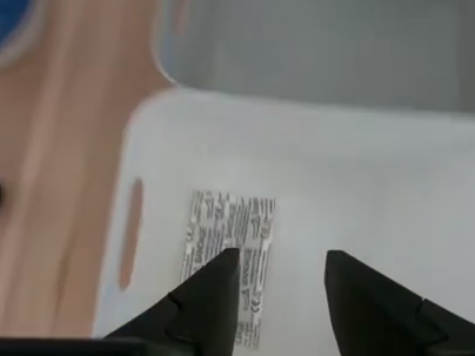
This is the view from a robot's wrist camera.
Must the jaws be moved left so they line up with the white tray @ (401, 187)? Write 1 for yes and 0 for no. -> 0
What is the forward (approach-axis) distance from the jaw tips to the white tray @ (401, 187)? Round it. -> 13 centimetres.
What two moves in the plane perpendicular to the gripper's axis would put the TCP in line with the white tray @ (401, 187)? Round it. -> Right 9 centimetres, then down 2 centimetres.
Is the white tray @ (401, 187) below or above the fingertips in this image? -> Above.
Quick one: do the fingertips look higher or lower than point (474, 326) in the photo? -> Higher.
